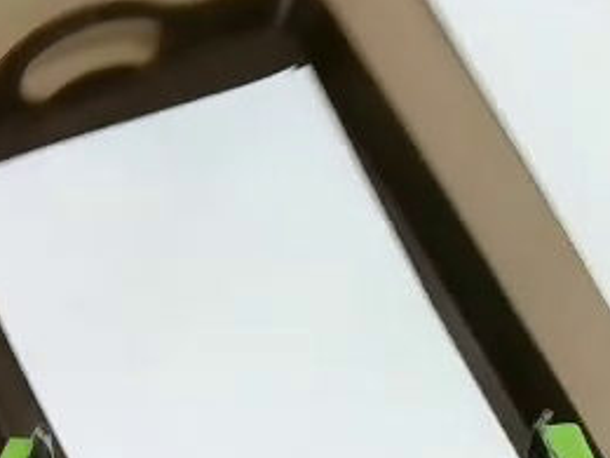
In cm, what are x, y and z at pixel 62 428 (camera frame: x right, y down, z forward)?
(-11.5, 9.6, 38.6)

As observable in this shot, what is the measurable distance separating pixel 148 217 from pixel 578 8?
1.225ft

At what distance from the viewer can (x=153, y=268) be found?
1.403 feet

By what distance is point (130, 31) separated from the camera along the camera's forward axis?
0.470 meters

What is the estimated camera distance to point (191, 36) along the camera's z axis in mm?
475

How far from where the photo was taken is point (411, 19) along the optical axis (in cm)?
54.7

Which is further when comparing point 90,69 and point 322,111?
point 322,111

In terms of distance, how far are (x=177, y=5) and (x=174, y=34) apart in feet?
0.056

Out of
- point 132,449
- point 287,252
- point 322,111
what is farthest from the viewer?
point 322,111

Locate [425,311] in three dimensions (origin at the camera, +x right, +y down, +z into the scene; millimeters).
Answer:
(68, 46, 472)

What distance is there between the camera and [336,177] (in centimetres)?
48.2

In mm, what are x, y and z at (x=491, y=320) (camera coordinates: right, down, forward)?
(106, 52, 471)

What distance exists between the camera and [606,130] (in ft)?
1.885

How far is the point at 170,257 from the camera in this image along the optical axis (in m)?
0.434

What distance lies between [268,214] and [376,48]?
0.143 meters

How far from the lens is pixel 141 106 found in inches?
17.99

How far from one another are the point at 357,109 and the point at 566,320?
18.4cm

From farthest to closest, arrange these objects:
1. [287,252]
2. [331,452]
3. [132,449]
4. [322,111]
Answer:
1. [322,111]
2. [287,252]
3. [331,452]
4. [132,449]

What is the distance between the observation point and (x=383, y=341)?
45.8cm

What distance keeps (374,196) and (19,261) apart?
0.664ft

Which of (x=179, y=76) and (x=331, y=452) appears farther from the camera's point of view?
(x=179, y=76)

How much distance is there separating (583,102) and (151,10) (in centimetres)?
31.0

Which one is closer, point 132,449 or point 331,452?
point 132,449
